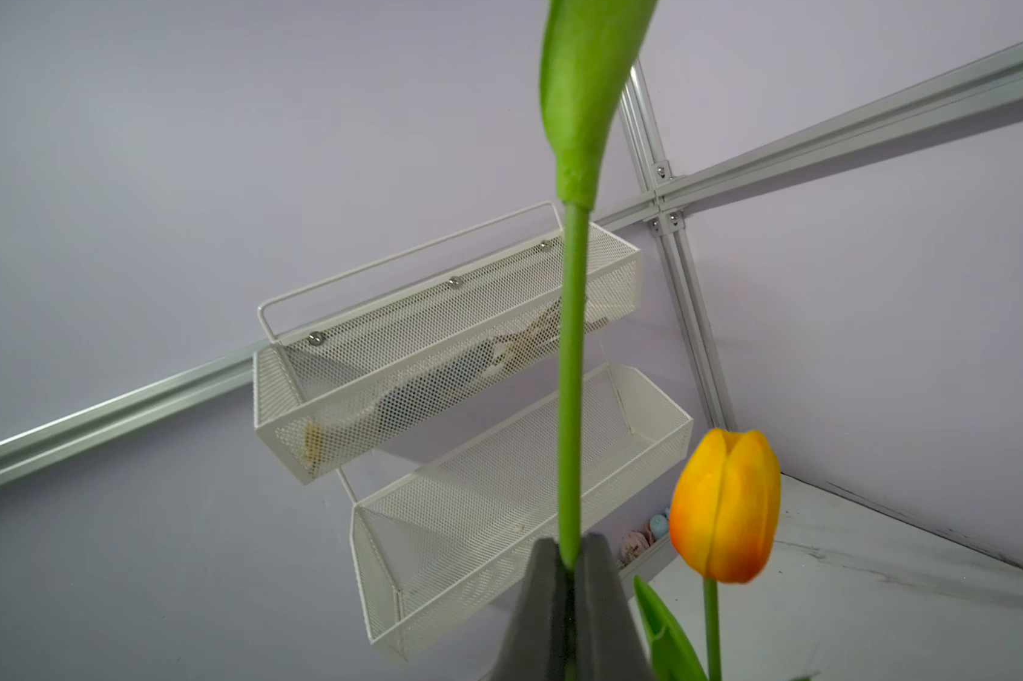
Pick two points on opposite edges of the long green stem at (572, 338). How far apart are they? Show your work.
Physical size ≈ 6.8 cm
Opposite edges: (566, 568), (576, 205)
Size in the image = √((576 - 566)² + (568 - 205)²) = 363 px
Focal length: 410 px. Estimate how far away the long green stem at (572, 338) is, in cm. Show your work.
Depth = focal length × physical size / size in the image = 410 × 6.8 / 363 = 7.7 cm
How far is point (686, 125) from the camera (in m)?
0.503
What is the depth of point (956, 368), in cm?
35.1
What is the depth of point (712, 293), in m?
0.570
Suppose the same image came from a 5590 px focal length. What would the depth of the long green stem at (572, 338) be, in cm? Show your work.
Depth = focal length × physical size / size in the image = 5590 × 6.8 / 363 = 104.7 cm
